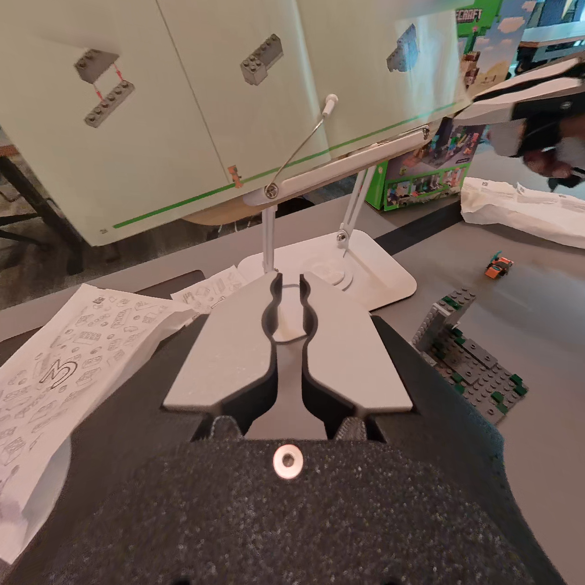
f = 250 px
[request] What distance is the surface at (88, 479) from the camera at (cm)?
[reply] approximately 4.9 cm
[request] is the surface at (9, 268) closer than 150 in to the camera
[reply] yes
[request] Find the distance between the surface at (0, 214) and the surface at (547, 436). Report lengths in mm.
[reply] approximately 3133 mm
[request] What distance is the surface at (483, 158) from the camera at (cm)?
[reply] approximately 63.4 cm
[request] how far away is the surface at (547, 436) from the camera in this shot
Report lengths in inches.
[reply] approximately 8.5 in
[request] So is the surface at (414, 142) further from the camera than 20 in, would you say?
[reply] no
